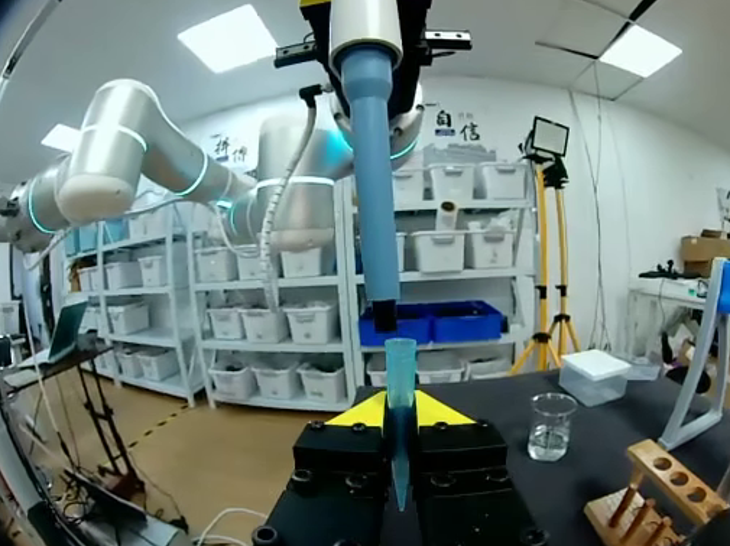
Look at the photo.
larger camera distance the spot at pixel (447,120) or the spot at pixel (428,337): The spot at pixel (447,120)
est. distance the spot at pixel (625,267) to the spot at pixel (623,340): 68 cm
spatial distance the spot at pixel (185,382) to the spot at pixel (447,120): 297 cm
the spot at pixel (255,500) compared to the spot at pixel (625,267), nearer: The spot at pixel (255,500)
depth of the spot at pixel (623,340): 201 cm
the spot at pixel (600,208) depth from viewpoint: 203 cm
